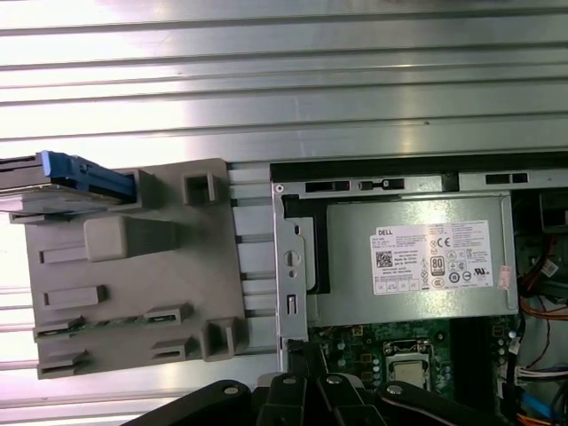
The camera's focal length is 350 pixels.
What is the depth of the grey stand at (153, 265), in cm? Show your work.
Real size ≈ 21.8 cm
Endpoints: (30, 279), (238, 256)
Size in pixels = √((238 - 30)² + (279 - 256)²) = 209 px
Depth = focal length · real size / size in pixels = 350 · 21.8 / 209 = 36.5 cm
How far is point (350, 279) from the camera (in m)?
0.219
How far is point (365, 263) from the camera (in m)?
0.220
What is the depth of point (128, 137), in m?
0.378
